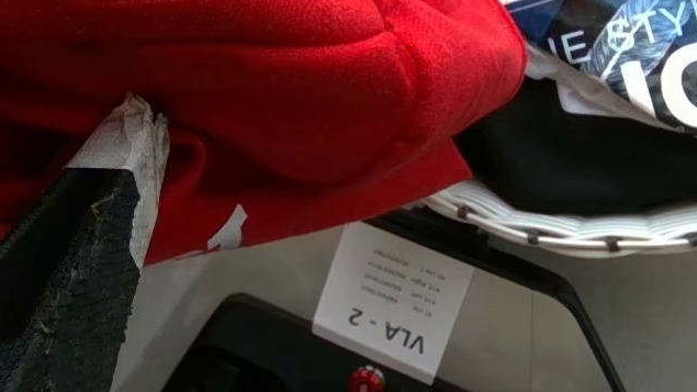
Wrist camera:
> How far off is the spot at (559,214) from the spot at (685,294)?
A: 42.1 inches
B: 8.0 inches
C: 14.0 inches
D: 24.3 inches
C: 14.0 inches
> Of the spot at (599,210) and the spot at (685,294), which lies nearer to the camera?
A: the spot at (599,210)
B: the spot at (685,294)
A: the spot at (599,210)
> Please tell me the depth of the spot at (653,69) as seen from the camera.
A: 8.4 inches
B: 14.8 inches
B: 14.8 inches
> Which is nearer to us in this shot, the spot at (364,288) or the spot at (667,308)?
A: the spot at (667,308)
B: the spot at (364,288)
B: the spot at (364,288)
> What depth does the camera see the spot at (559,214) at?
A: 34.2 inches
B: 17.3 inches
B: 17.3 inches
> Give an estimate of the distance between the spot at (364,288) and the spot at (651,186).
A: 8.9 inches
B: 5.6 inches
A: 8.9 inches
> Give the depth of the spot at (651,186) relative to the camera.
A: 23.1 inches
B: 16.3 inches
B: 16.3 inches
